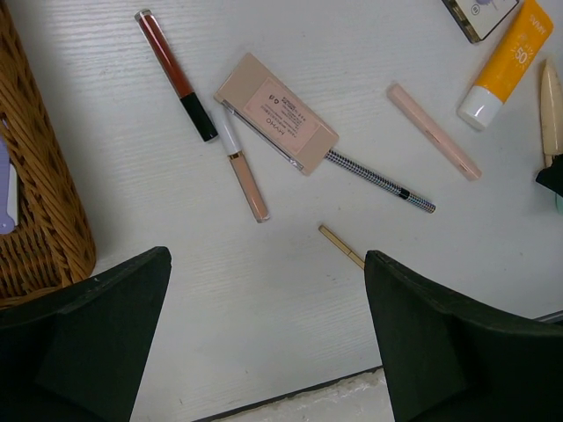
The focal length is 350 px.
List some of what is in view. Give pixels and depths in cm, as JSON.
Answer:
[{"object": "wooden stick", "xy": [341, 246], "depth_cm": 33.3}, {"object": "red lip gloss", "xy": [171, 71], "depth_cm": 26.1}, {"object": "checked pencil", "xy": [383, 180], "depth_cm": 32.1}, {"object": "slim concealer", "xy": [244, 171], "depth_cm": 29.1}, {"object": "pink stick", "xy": [434, 130], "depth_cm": 32.0}, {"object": "orange tube", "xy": [505, 61], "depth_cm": 30.6}]

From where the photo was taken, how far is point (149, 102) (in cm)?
27.0

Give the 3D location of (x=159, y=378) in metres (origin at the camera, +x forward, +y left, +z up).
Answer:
(0.334, 0.116, -0.159)

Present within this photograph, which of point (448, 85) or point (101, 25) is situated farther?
point (448, 85)

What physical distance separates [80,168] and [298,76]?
0.632 ft

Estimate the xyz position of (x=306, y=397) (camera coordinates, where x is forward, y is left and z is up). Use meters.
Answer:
(0.375, -0.031, -0.199)

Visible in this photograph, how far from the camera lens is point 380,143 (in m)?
0.32

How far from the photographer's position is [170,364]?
0.33 m

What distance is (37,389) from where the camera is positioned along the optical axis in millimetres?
69

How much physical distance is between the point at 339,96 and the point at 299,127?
0.05 m

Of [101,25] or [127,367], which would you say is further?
[101,25]

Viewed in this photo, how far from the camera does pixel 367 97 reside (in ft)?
1.00

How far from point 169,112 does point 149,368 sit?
0.784 feet

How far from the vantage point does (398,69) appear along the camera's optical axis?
0.30m

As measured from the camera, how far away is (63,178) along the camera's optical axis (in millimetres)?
255

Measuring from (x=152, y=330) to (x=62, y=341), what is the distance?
56mm

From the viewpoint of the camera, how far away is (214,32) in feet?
0.88

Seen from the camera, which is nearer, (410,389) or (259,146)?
(410,389)
